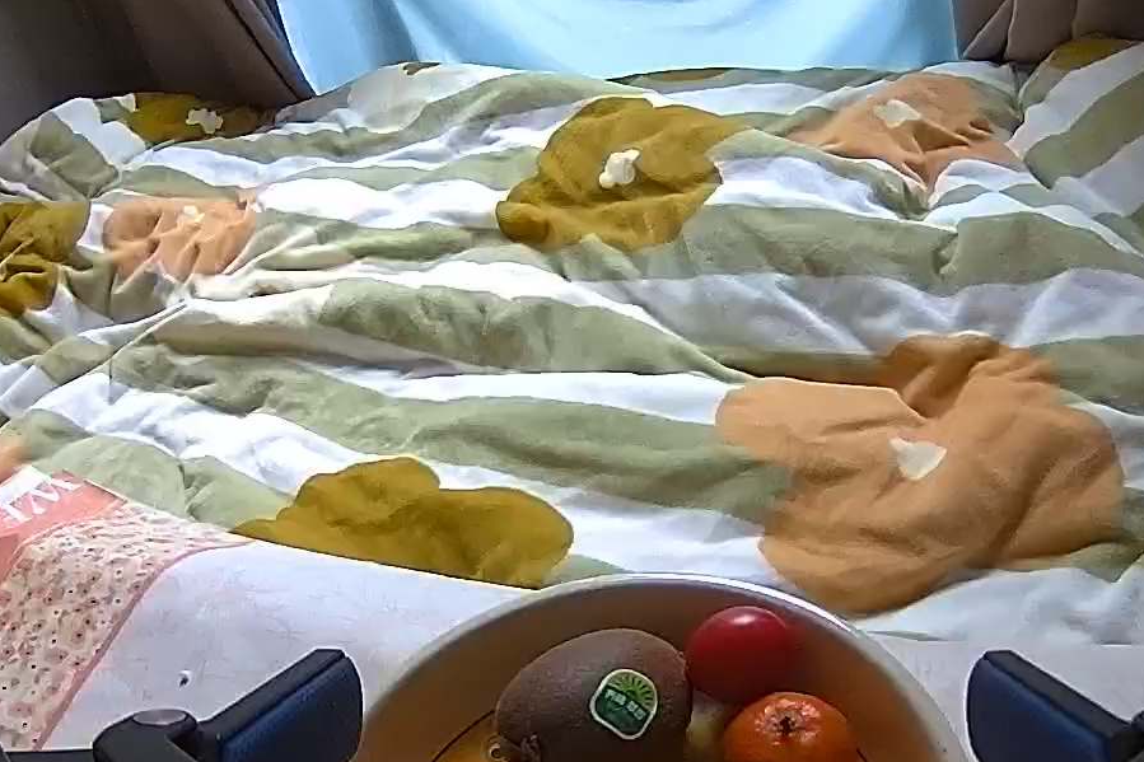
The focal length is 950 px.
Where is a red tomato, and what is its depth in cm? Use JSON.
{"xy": [738, 654], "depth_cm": 27.7}
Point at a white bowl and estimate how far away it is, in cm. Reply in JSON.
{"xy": [454, 683], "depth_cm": 30.4}
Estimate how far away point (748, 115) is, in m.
1.042
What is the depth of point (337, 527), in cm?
68.9
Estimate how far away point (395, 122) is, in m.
1.204
